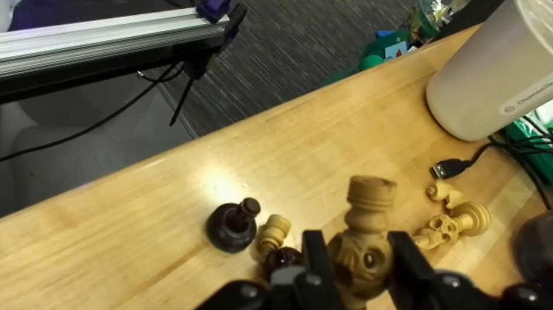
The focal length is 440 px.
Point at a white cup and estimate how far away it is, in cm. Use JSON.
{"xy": [531, 54], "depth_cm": 34.6}
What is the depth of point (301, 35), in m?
2.04
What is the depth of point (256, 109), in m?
1.69
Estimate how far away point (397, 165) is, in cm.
37.6
